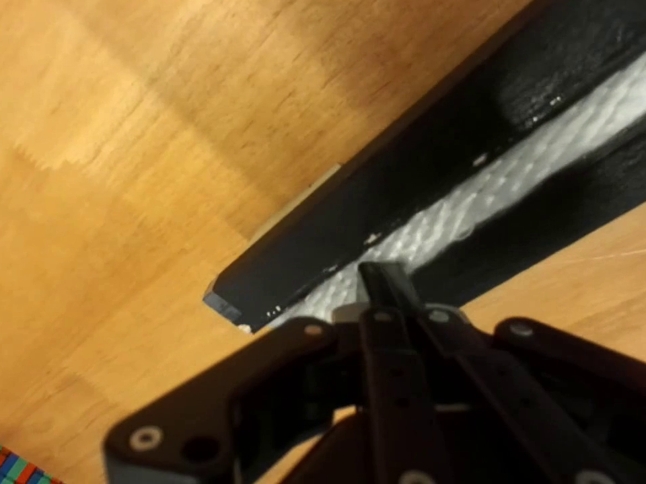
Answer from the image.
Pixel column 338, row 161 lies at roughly 22.1 cm from the camera.
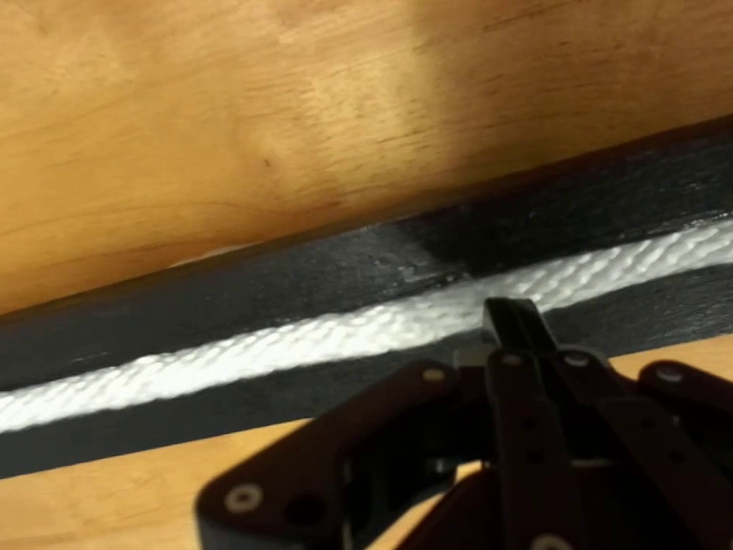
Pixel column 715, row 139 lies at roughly 14.7 cm from the camera.
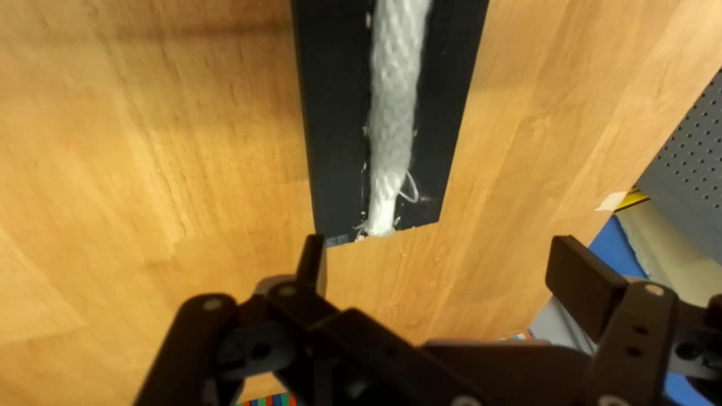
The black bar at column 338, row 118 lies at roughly 16.1 cm from the camera.
